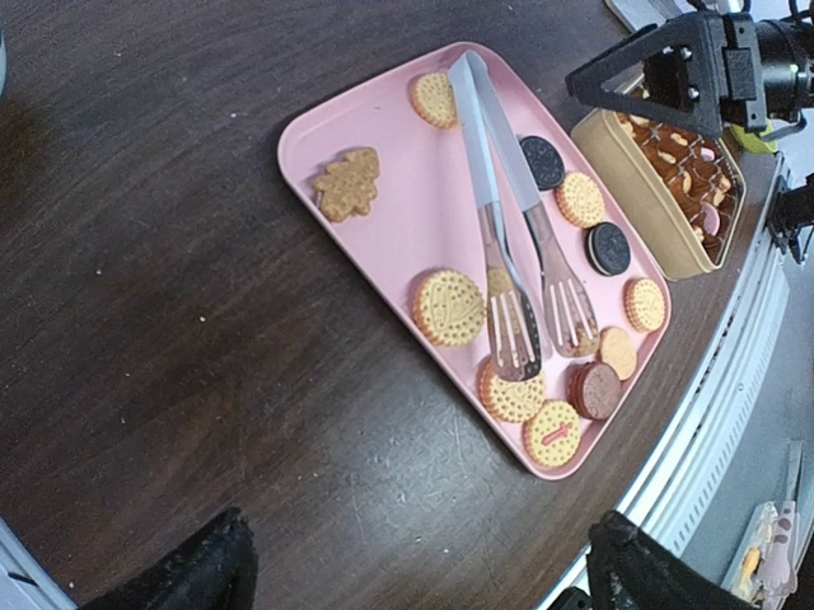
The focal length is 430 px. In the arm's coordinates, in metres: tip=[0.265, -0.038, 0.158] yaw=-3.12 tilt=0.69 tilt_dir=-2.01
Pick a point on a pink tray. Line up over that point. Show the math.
Pink tray: pixel (420, 229)
Where the gripper would land: (329, 454)
Error right in the image ~ 0.053 m
Error up in the image ~ 0.142 m
Image right, in the arm's axes = (cos(yaw), sin(yaw)) = (cos(-3.12), sin(-3.12)) = (-1.000, -0.022)
Image up, in the arm's axes = (-sin(yaw), cos(yaw)) = (0.022, -1.000)
Move = error right * image right + error up * image up = 0.053 * (-1.000, -0.022) + 0.142 * (0.022, -1.000) = (-0.050, -0.143) m
Goal = tip + move = (0.265, -0.038) + (-0.050, -0.143) = (0.215, -0.181) m
Length of the move = sqrt((-0.050)**2 + (-0.143)**2) = 0.151 m
Lined up before moving (within 0.02 m)? 0.151 >= 0.02, so no
